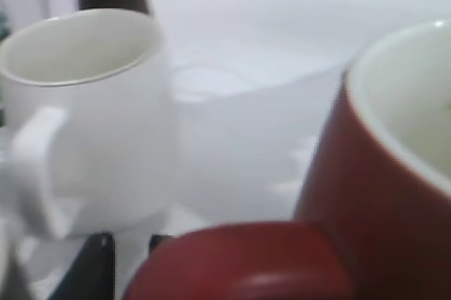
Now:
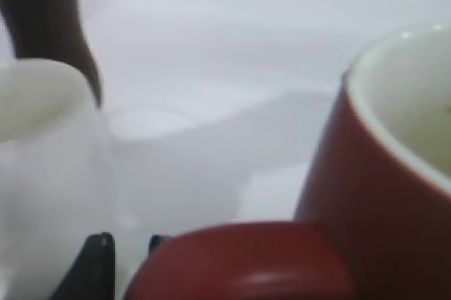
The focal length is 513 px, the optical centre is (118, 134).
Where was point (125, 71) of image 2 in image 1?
[180, 40]
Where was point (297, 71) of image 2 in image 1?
[357, 46]
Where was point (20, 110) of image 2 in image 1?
[89, 59]
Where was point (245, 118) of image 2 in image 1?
[303, 87]
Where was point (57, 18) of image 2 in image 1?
out of view
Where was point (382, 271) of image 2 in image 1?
on the gripper
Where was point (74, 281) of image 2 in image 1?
on the gripper
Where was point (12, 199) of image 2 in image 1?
[86, 134]
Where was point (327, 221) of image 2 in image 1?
on the gripper
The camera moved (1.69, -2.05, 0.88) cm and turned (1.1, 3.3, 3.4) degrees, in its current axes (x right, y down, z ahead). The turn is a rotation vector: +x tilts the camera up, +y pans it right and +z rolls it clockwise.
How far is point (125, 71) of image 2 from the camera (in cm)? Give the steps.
Match in image 1: (180, 40)
Lens distortion: small
Corrected for the turn = (180, 40) rotated by (-1.1, -3.3, -3.4) degrees = (145, 48)
Disparity in y = 48 - 71 = -23 px
Pixels from centre = 48 - 134 = -86 px
Depth = (focal length * move down - pixels from centre * move ahead) / disparity = (513 * (-2.05) - (-86) * 0.88) / (-23) = (-1051.65 - (-75.68)) / (-23) = -975.97 / (-23) = 42.4 cm
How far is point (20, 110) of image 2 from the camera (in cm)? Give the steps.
Match in image 1: (89, 59)
Lens distortion: small
Corrected for the turn = (89, 59) rotated by (-1.1, -3.3, -3.4) degrees = (55, 71)
Disparity in y = 71 - 110 = -39 px
Pixels from centre = 71 - 134 = -63 px
Depth = (focal length * move down - pixels from centre * move ahead) / disparity = (513 * (-2.05) - (-63) * 0.88) / (-39) = (-1051.65 - (-55.44)) / (-39) = -996.21 / (-39) = 25.5 cm
